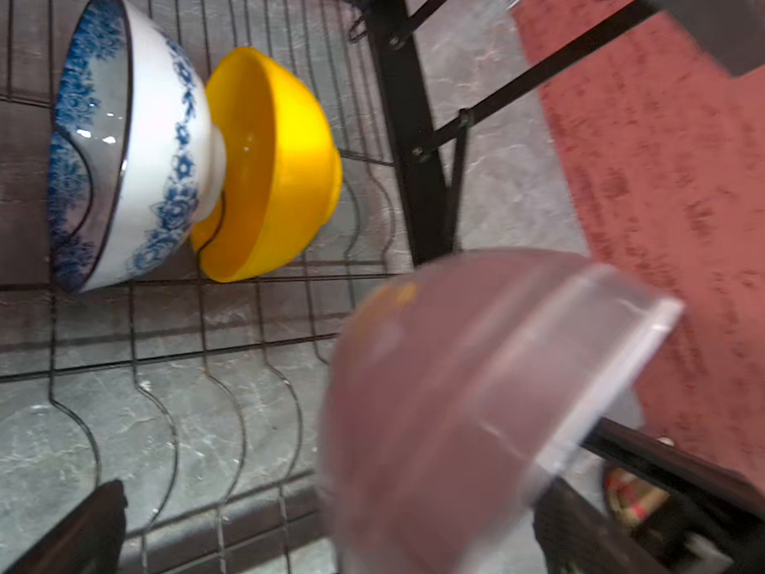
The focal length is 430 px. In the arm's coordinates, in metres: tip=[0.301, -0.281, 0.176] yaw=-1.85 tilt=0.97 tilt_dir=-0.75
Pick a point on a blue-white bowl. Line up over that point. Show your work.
Blue-white bowl: at (137, 146)
Going straight down, the gripper lands at: (327, 508)
Error right in the picture ≈ -0.044 m
Error up in the picture ≈ 0.098 m
Picture right, in the arm's axes = (cos(yaw), sin(yaw)) = (cos(-1.85), sin(-1.85)) = (-0.276, -0.961)
Picture up, in the arm's axes = (-sin(yaw), cos(yaw)) = (0.961, -0.276)
Move = error right × picture right + error up × picture up = -0.044 × (-0.276, -0.961) + 0.098 × (0.961, -0.276) = (0.106, 0.015) m
Goal = tip + move = (0.301, -0.281) + (0.106, 0.015) = (0.407, -0.266) m
Distance to move = √(0.106² + 0.015²) = 0.107 m
Lined up already (within 0.02 m)? 0.107 ≥ 0.02, so no
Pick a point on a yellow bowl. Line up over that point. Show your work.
Yellow bowl: at (286, 173)
Going straight down, the gripper lands at: (327, 508)
Error right in the picture ≈ 0.016 m (measured in the arm's xy plane; from this camera angle, the point appears left of the landing spot)
Error up in the picture ≈ 0.111 m
Picture right, in the arm's axes = (cos(yaw), sin(yaw)) = (cos(-1.85), sin(-1.85)) = (-0.276, -0.961)
Picture up, in the arm's axes = (-sin(yaw), cos(yaw)) = (0.961, -0.276)
Move = error right × picture right + error up × picture up = 0.016 × (-0.276, -0.961) + 0.111 × (0.961, -0.276) = (0.102, -0.046) m
Goal = tip + move = (0.301, -0.281) + (0.102, -0.046) = (0.403, -0.327) m
Distance to move = √(0.102² + (-0.046)²) = 0.112 m
Lined up already (within 0.02 m)? 0.112 ≥ 0.02, so no
